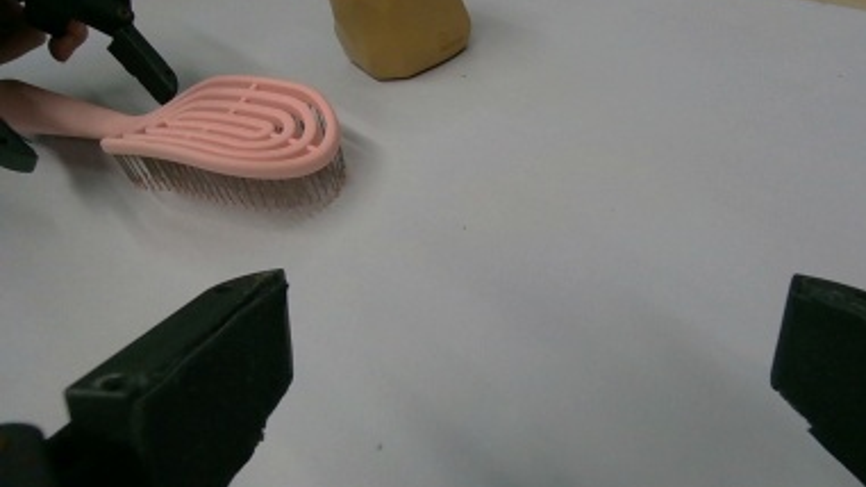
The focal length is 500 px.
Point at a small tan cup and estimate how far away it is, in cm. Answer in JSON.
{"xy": [403, 26], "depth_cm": 28.3}
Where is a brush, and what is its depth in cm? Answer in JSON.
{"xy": [235, 144], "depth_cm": 22.9}
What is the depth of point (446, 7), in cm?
29.6
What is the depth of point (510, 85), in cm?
28.9
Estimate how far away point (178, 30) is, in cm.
40.4
